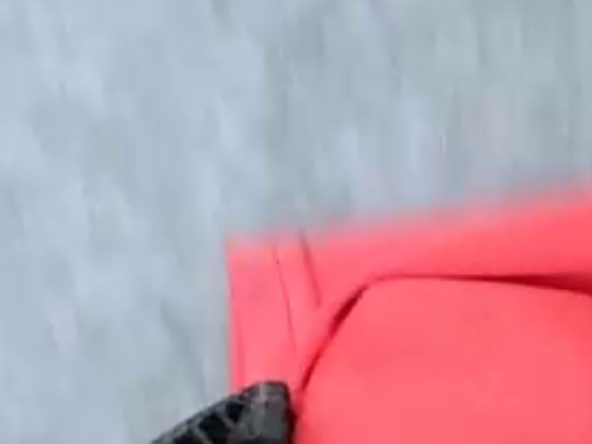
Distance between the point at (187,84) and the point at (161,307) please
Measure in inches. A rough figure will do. approx. 2 inches
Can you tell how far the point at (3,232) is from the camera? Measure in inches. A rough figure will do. approx. 9 inches
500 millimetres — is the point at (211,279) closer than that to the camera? yep
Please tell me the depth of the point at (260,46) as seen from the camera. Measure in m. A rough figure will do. approx. 0.24 metres
